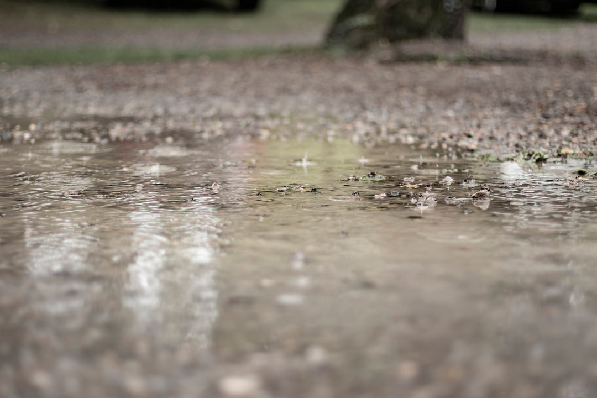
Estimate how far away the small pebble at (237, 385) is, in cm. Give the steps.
Opposite edges: (218, 385), (260, 385)
Actual span ≈ 12.4 cm
Span in pixels = 260 - 218 = 42 px
Focal length ≈ 750 px
Distance = focal length × actual span / span in pixels = 750 × 12.4 / 42 = 221.4 cm
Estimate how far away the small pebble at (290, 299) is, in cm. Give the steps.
Opposite edges: (276, 299), (303, 299)
Actual span ≈ 10.2 cm
Span in pixels = 303 - 276 = 27 px
Distance = focal length × actual span / span in pixels = 750 × 10.2 / 27 = 283.3 cm
